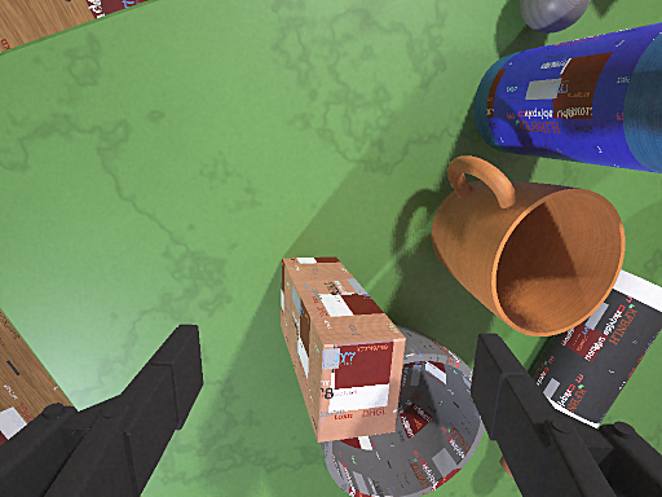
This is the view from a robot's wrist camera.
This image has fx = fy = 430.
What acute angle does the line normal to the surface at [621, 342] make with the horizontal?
61°
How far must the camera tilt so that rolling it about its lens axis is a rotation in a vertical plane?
68°
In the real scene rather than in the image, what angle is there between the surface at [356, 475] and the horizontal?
88°
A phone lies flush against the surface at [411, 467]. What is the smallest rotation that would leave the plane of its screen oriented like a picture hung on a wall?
4°
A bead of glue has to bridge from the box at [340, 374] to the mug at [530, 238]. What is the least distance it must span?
6.4 cm
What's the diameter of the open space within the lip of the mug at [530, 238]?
8.2 cm
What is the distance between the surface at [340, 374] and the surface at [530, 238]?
20.1 cm
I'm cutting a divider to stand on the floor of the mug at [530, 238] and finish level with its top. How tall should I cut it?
8.3 cm
